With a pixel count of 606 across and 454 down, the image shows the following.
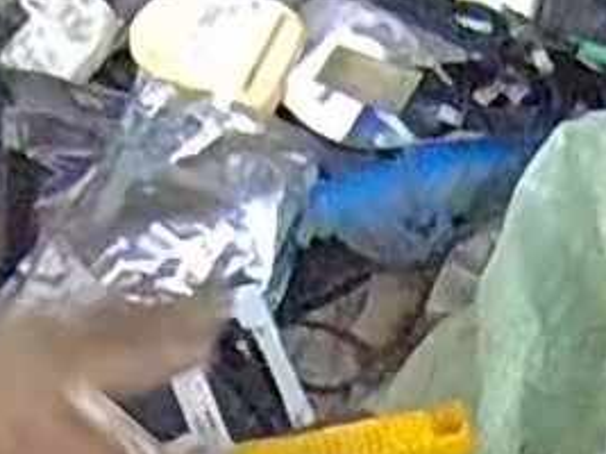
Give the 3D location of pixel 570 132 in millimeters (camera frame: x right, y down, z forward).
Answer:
(199, -70, 1037)

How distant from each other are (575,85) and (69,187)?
0.46 m

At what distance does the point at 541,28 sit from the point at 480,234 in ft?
0.69

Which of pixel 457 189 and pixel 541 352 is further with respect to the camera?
pixel 457 189

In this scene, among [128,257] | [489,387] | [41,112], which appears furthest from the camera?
[41,112]

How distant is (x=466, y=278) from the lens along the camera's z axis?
3.833 feet

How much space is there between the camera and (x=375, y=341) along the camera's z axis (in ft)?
3.94

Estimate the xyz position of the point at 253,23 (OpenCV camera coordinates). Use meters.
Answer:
(-0.042, -0.175, 1.224)

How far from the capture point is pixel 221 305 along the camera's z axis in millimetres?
1125

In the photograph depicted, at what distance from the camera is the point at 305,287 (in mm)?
1203

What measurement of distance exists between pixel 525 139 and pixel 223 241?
27.1 cm

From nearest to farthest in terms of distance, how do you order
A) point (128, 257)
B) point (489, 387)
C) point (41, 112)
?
point (489, 387) < point (128, 257) < point (41, 112)

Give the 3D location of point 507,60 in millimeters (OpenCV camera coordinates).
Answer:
(181, -149, 1244)

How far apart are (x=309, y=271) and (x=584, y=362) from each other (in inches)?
12.23

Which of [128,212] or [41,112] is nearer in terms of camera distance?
[128,212]

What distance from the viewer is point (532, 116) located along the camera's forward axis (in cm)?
120.7

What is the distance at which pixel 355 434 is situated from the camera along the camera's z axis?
2.009ft

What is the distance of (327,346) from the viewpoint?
1.20m

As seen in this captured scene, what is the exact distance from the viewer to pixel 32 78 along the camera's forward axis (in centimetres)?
129.9

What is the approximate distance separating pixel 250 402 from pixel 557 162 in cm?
29.9

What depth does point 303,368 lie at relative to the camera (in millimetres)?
1144

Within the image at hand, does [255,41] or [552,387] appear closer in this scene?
[552,387]

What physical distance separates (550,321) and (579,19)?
1.262 ft
